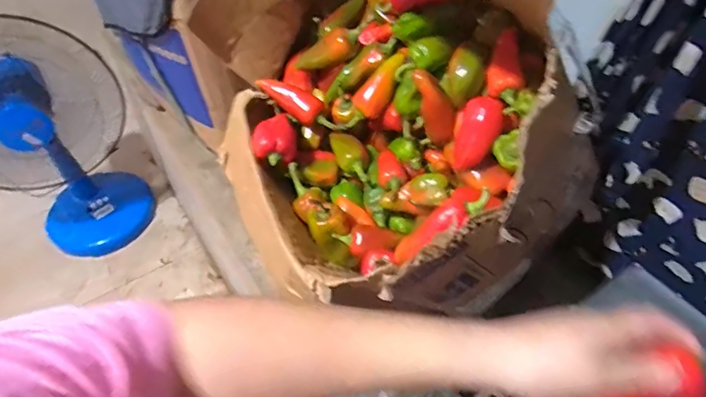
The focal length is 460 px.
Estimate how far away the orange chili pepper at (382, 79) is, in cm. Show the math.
Edges: (407, 50), (356, 108)
Actual span ≈ 8.7 cm
Span in pixels = √((407 - 356)² + (108 - 50)²) = 77 px
Depth = focal length × actual span / span in pixels = 460 × 8.7 / 77 = 52.0 cm
